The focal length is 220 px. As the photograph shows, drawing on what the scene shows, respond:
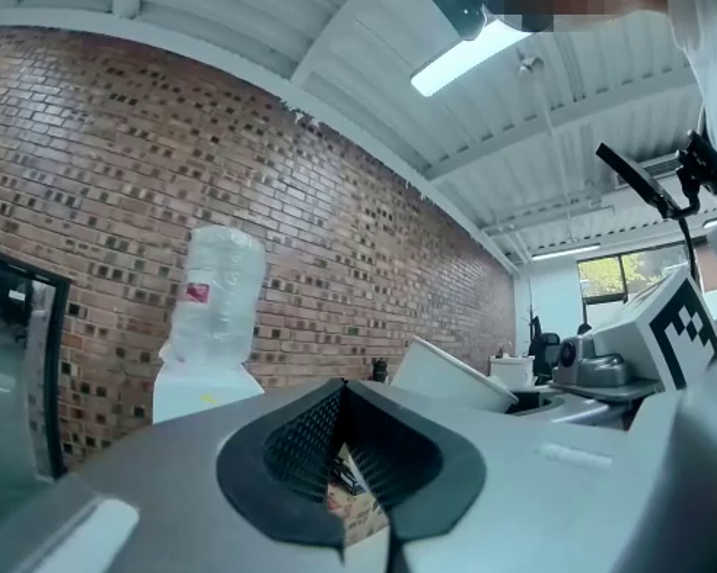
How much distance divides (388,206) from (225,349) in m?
1.52

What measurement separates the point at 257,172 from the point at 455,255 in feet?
7.10

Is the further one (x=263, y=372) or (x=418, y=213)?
(x=418, y=213)

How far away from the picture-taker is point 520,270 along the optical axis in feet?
13.62

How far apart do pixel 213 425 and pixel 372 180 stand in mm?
1767

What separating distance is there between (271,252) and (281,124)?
0.84 metres

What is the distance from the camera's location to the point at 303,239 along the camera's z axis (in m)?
1.15

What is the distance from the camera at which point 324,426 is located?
0.09 meters

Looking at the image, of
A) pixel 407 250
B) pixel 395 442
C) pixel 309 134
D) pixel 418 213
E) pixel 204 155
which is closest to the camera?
pixel 395 442

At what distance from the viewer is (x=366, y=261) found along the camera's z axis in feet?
4.74

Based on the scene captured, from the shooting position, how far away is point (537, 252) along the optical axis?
3.83 metres

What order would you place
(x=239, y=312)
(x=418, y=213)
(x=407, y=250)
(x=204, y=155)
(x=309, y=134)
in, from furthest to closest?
(x=418, y=213) > (x=407, y=250) > (x=309, y=134) > (x=204, y=155) > (x=239, y=312)

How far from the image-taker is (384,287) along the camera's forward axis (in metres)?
1.53

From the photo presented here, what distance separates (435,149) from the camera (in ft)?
6.64

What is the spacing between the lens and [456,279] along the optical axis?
233.8cm

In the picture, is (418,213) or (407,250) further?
(418,213)

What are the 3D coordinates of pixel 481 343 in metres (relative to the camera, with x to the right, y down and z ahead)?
(1.636, 0.758, 2.703)

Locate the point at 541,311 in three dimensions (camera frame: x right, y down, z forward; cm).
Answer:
(361.7, 51.1, 369.4)

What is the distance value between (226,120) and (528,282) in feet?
17.48

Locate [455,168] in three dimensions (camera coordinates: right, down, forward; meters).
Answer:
(1.026, -1.221, 2.037)

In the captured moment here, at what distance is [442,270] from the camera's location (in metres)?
2.13

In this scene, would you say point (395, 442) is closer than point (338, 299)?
Yes

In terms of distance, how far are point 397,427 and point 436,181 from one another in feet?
8.63
